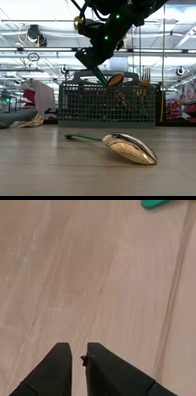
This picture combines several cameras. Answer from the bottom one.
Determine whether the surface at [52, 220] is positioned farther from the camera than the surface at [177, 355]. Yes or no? yes
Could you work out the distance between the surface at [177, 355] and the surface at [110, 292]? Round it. Roughly 7 cm in a straight line.
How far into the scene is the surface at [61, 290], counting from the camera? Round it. Depth: 25 cm.
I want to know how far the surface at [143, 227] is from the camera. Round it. 27 cm, roughly.
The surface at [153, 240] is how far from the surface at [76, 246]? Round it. approx 6 cm
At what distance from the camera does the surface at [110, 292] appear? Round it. 25 cm or so.
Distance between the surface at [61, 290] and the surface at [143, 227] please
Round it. It comes to 9 cm.
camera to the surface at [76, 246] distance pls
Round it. Maybe 27 cm.
